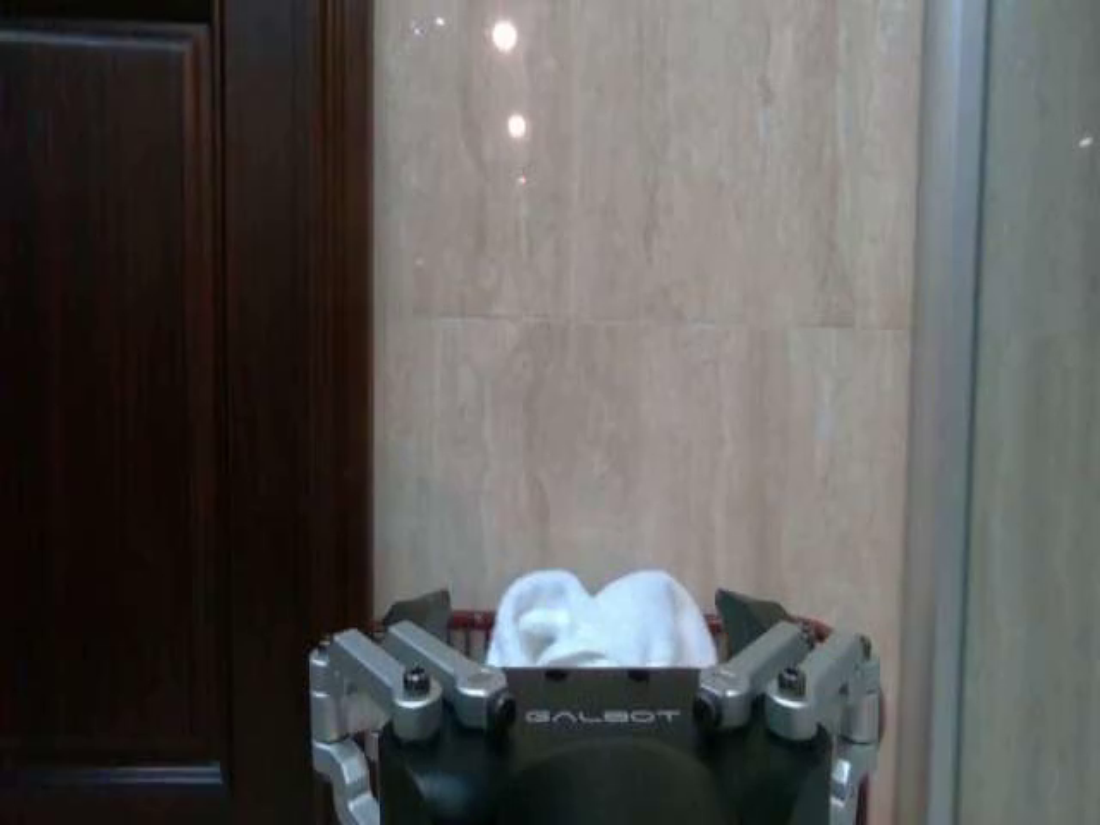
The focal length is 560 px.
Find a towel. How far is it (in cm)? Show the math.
Location: (595, 617)
Opposite edges: (497, 617), (704, 618)
Size in the image = √((704 - 497)² + (618 - 617)²) = 207 px
Physical size ≈ 16.2 cm
Distance from the camera = focal length × physical size / size in the image = 560 × 16.2 / 207 = 43.8 cm
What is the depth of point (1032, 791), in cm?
55.1
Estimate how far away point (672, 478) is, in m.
0.526
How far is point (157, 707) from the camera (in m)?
0.619
